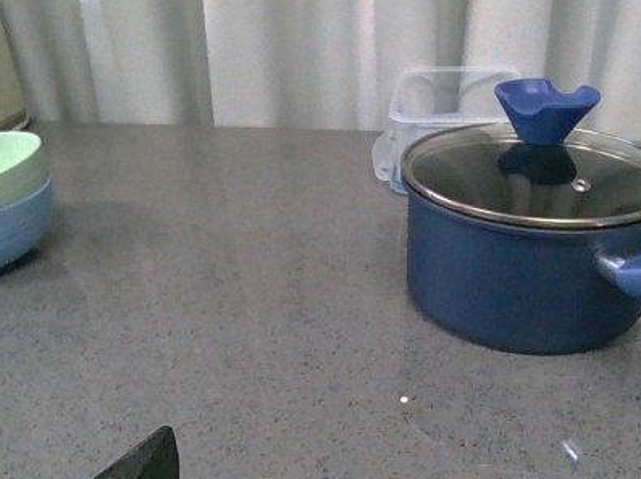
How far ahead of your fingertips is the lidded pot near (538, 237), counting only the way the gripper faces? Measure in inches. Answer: 9.2
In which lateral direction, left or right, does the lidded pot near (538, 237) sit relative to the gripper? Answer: right
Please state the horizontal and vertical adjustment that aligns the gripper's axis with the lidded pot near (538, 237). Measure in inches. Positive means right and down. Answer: (3.0, 2.8)
